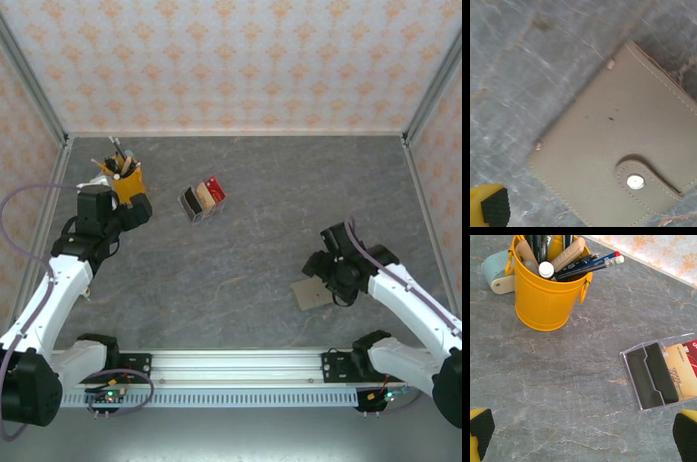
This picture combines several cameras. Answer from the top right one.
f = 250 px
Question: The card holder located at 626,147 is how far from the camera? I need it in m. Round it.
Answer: about 0.14 metres

